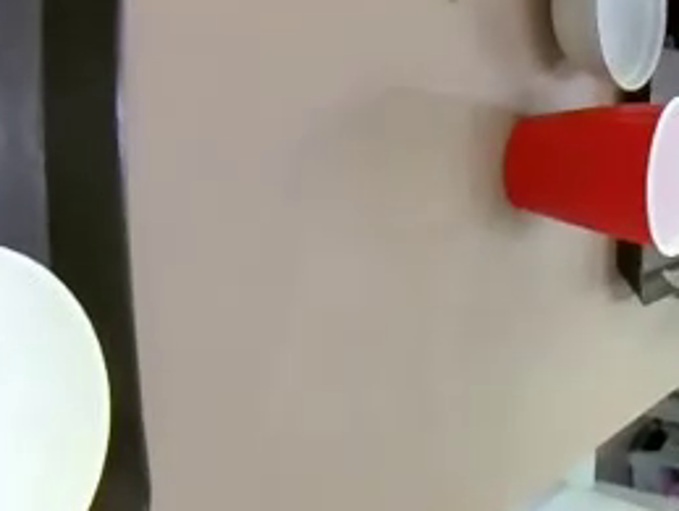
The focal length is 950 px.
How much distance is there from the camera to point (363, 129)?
56.5 cm

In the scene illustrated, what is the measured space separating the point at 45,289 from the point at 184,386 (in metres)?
0.167

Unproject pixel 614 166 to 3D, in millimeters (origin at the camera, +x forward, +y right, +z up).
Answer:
(608, 179, 62)

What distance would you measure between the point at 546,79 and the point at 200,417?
42.7 centimetres

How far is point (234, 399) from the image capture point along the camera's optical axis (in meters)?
0.505

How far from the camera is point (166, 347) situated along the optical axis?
450 millimetres

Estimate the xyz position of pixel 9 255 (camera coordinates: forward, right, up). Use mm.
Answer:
(297, -107, 3)

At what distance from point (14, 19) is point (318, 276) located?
0.261 meters

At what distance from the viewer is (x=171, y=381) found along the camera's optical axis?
1.501 feet

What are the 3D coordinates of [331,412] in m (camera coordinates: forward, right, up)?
(0.588, -0.006, -0.097)

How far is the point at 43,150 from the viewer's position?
0.358m

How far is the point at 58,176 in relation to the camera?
359 millimetres

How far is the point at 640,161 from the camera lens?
1.945 ft

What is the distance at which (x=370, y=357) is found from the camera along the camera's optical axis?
617mm

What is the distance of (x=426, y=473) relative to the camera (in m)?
0.693
